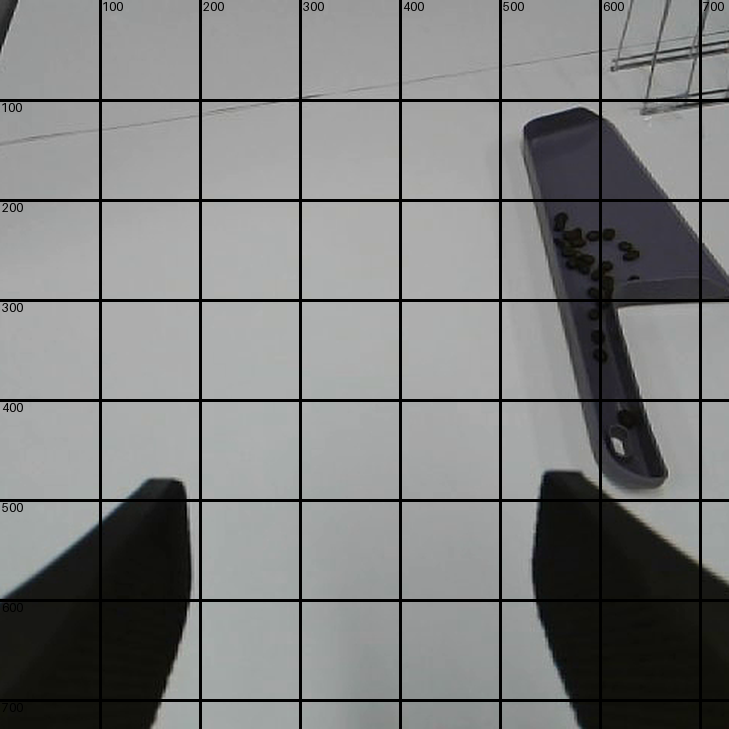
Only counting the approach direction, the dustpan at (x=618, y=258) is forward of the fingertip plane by 0.388 meters.
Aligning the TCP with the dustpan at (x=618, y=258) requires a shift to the right.
